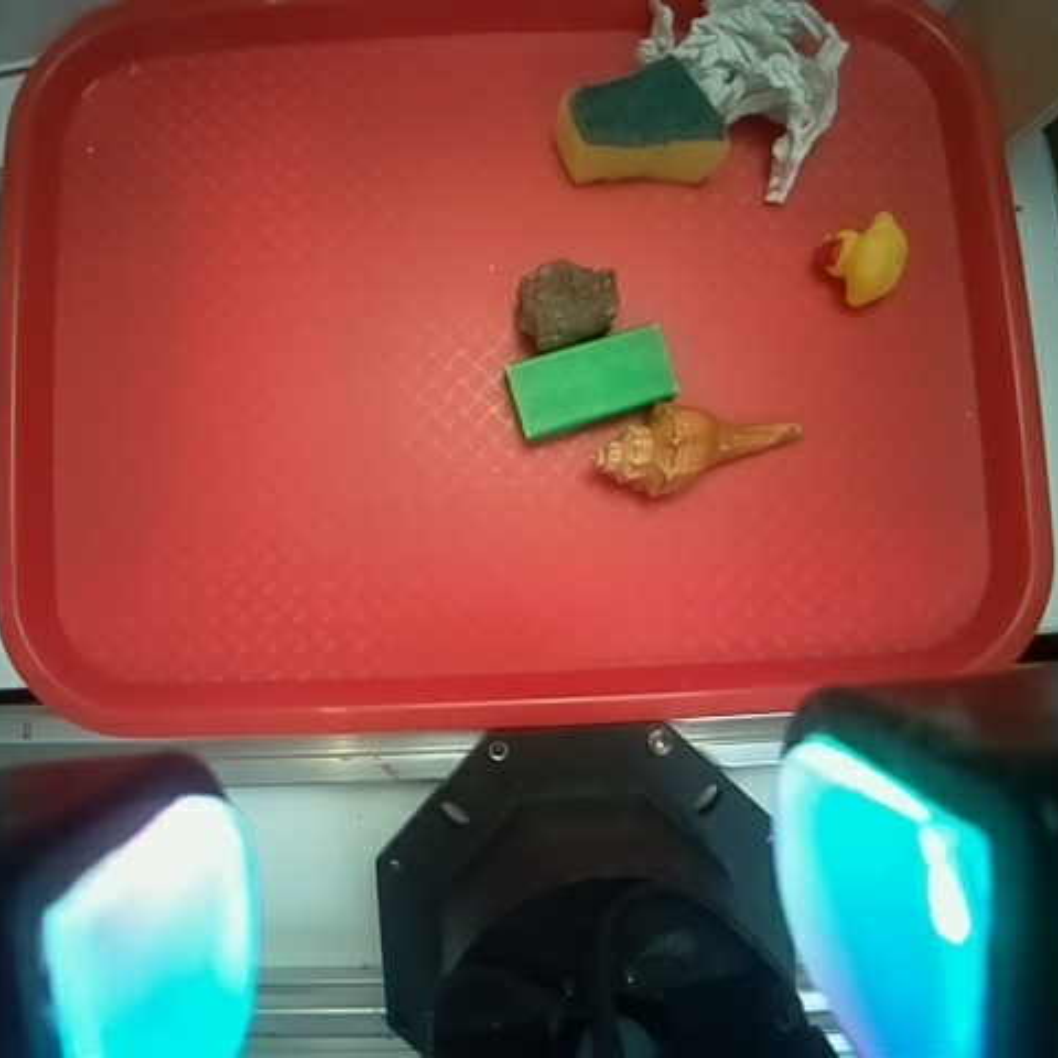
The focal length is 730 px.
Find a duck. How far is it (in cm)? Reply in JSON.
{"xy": [867, 258], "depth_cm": 27.1}
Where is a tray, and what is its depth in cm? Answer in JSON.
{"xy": [252, 444], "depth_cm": 28.8}
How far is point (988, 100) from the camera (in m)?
0.283
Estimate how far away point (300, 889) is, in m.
0.281
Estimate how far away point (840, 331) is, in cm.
29.2
